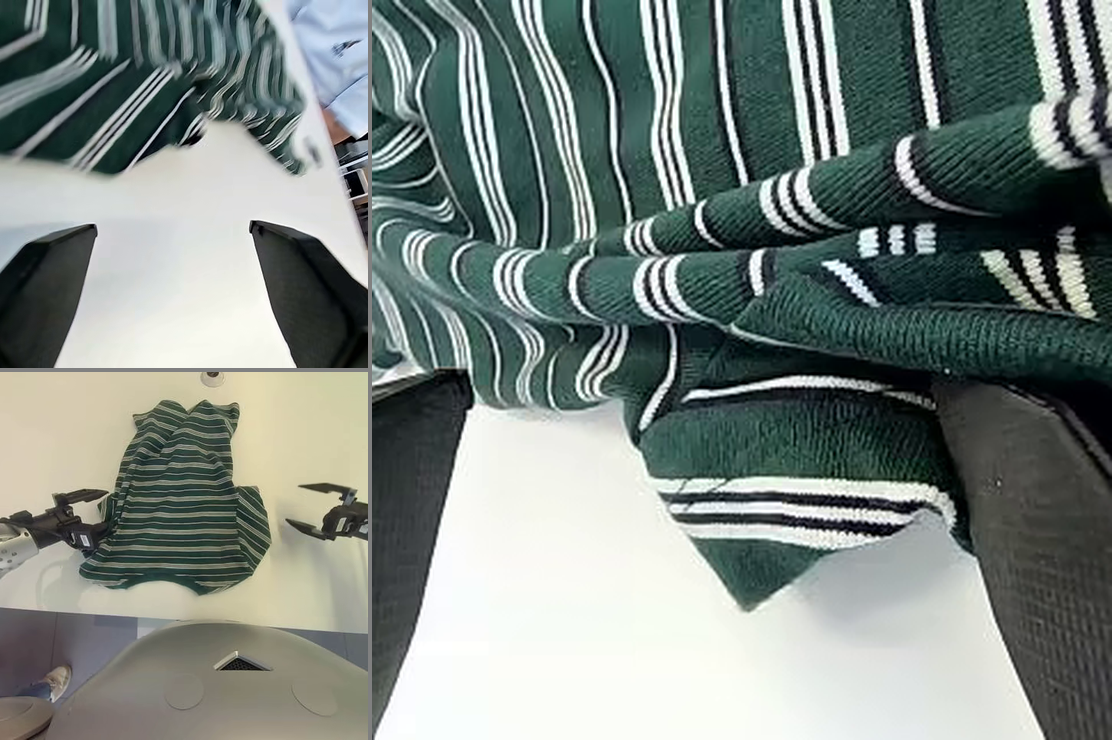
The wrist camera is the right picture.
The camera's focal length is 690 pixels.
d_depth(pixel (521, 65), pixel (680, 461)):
2.1 inches
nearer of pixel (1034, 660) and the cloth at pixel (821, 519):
Pixel (1034, 660)
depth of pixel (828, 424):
3.8 inches
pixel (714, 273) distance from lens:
4.1 inches
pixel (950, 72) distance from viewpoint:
3.7 inches
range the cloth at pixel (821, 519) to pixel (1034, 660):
1.2 inches
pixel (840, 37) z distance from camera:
4.2 inches
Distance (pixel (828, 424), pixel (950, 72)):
2.0 inches
